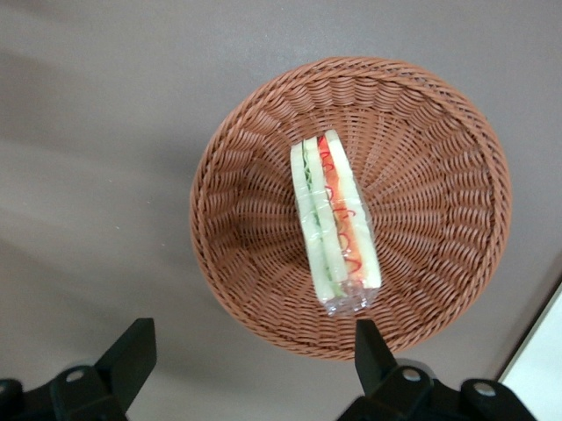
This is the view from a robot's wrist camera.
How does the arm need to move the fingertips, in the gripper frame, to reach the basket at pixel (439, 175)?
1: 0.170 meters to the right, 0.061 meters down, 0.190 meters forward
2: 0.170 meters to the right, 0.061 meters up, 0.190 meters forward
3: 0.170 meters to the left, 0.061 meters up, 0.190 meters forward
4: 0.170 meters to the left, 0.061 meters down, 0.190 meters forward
2
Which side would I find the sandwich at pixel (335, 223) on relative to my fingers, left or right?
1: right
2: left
1
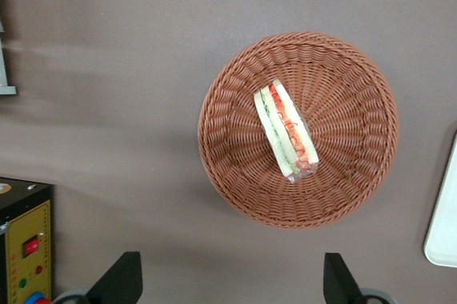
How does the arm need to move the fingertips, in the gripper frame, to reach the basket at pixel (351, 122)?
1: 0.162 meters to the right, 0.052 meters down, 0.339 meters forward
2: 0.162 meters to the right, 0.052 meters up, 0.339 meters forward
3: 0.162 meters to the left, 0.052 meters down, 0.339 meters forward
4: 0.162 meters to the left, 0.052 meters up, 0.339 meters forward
2
